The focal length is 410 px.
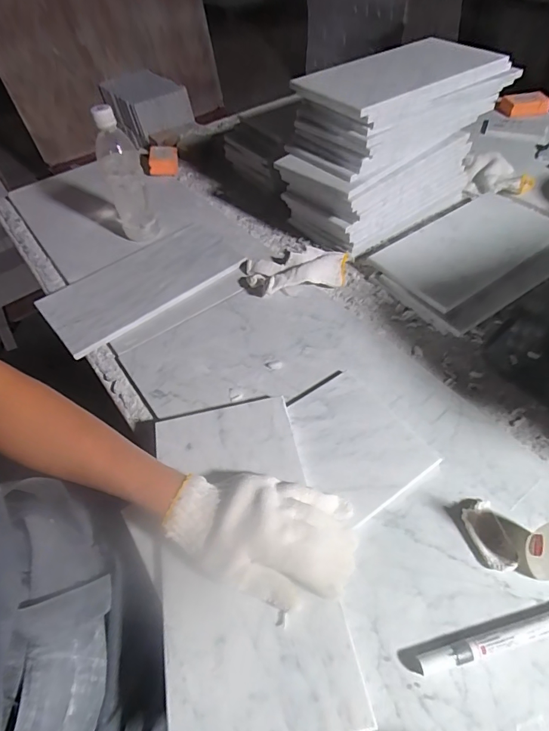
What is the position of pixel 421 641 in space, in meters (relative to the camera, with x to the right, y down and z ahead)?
(0.123, 0.231, 0.342)

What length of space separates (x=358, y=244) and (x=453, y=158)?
0.249 m

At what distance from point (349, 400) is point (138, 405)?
271 millimetres

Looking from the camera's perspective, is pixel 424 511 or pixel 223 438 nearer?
pixel 424 511

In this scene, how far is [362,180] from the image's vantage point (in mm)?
607

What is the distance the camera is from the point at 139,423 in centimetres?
51.4

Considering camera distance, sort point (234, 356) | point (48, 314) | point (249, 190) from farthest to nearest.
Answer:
point (249, 190), point (48, 314), point (234, 356)

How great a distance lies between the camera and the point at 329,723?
30.1cm

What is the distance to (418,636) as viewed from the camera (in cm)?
34.5

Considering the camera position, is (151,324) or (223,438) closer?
(223,438)

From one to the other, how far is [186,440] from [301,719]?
0.264 metres

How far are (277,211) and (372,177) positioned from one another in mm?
217

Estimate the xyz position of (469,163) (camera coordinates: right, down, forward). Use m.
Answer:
(0.387, -0.400, 0.808)

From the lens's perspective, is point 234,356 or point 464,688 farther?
point 234,356

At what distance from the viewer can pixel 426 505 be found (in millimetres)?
417

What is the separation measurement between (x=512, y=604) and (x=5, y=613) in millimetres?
393

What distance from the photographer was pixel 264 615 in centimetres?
34.6

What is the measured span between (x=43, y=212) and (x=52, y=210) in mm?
18

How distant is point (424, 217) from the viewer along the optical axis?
752 mm

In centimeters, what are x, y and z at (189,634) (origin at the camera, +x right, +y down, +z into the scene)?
(-7.1, 22.6, 34.2)

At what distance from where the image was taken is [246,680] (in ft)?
1.048

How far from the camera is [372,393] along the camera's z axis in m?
0.499

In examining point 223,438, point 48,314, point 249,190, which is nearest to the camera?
point 223,438
